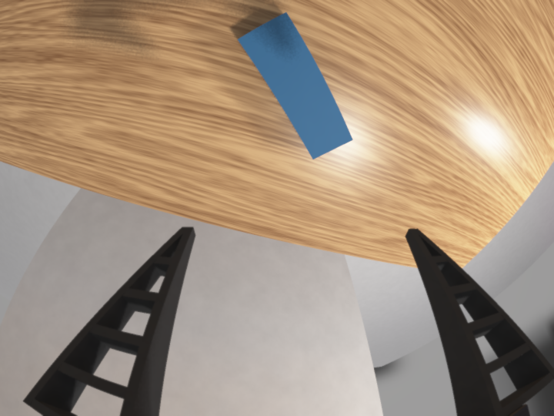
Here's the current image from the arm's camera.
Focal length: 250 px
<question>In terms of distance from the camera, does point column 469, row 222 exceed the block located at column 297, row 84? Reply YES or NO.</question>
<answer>YES</answer>
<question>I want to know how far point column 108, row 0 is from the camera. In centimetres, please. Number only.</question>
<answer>11</answer>
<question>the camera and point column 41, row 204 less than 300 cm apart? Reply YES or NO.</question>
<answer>YES</answer>
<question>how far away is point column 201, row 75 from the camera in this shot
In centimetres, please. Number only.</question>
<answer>17</answer>
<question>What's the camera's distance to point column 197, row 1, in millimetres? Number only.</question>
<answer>129</answer>
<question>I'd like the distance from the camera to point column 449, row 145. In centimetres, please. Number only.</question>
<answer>22</answer>
